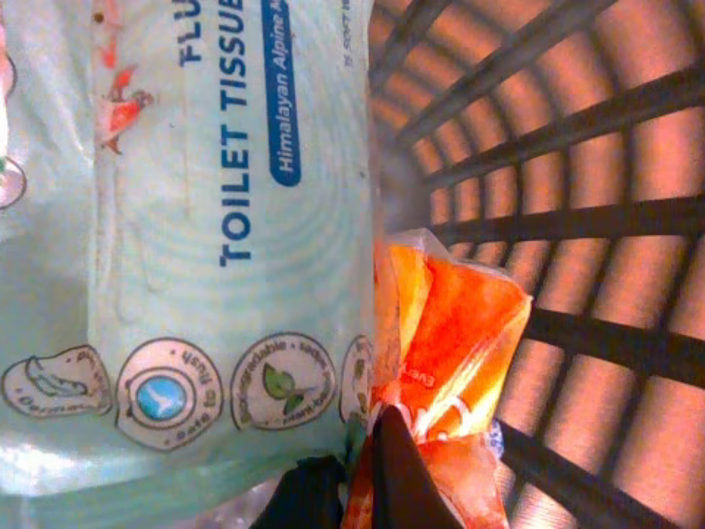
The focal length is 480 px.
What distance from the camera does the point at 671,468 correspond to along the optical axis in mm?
93

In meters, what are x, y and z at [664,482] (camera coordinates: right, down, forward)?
(0.062, 0.044, 0.093)

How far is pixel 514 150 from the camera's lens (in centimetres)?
17.4

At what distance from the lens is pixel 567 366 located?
12.8 centimetres

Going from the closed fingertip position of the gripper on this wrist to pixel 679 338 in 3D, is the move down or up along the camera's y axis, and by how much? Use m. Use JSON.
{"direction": "up", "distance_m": 0.017}

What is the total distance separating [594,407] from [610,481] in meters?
0.017

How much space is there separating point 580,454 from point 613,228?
0.203ft

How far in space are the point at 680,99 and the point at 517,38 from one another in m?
0.051

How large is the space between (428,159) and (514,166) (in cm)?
5.9

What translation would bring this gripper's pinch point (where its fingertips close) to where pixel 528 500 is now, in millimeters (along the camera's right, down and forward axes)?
(44, 27, 25)

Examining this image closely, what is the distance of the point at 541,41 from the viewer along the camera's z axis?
0.140 m

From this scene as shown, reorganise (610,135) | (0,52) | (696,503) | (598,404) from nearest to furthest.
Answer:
(696,503), (598,404), (610,135), (0,52)

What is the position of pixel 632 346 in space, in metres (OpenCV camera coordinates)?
(0.067, 0.020, 0.113)

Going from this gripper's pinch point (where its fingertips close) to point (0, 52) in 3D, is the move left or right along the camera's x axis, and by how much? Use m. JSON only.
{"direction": "left", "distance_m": 0.124}

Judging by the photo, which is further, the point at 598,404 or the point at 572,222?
the point at 572,222

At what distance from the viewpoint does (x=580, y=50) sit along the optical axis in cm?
13.2

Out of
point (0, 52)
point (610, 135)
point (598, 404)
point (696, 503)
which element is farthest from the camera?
point (0, 52)

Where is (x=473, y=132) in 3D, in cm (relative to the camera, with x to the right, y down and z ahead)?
(4.9, -5.3, 19.0)

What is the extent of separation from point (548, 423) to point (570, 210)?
66mm

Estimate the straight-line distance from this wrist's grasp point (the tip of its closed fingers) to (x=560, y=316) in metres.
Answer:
0.075

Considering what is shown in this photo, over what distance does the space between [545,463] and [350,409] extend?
0.066 meters

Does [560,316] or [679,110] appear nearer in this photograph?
[679,110]

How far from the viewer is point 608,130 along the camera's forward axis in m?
0.136

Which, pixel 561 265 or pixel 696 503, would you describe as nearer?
pixel 696 503

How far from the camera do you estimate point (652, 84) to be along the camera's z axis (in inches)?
4.74

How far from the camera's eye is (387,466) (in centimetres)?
6.9

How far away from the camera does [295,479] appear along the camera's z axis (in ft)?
0.226
